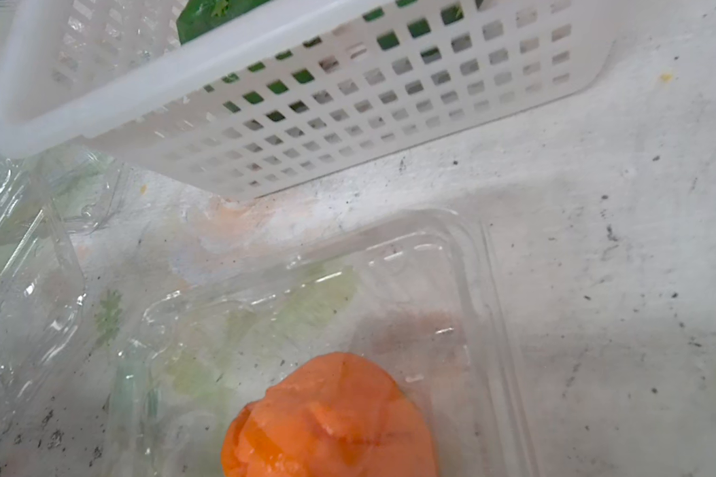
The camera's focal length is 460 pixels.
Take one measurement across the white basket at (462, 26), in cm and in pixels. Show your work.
Physical span ~ 24.1 cm
Edges: (11, 31), (615, 31)
Span in the image = 615 - 11 = 604 px
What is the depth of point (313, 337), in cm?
20.7
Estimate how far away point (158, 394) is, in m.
0.23
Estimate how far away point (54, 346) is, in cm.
27.7
